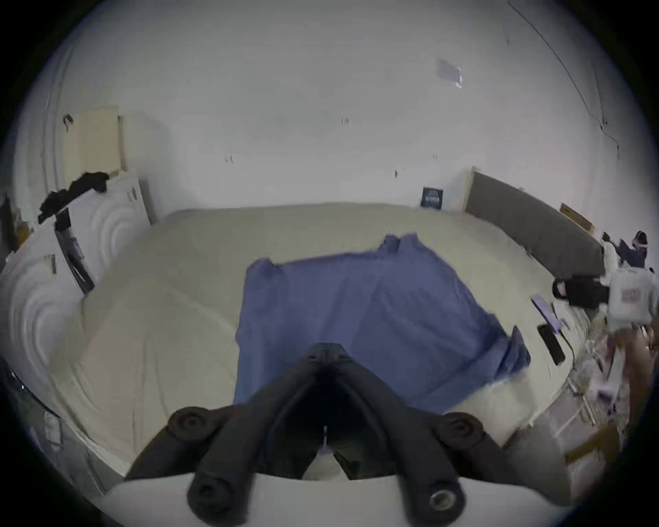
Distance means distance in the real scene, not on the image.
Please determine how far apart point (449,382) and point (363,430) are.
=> 319 mm
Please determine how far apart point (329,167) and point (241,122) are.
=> 553 mm
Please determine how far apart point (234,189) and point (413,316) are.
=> 1084 mm
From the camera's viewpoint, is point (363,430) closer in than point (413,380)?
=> yes
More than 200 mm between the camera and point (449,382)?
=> yes
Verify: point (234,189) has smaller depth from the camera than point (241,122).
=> no
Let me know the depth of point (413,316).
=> 387 mm
